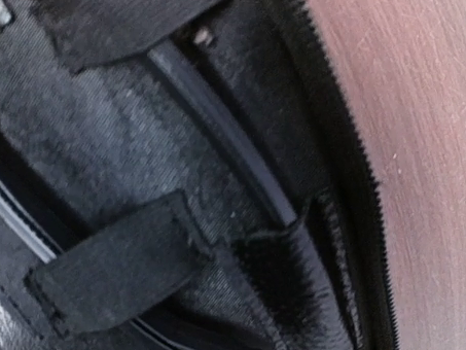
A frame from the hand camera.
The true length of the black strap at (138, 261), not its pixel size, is 3.6 centimeters.
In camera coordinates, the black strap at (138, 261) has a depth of 6.9 centimeters.
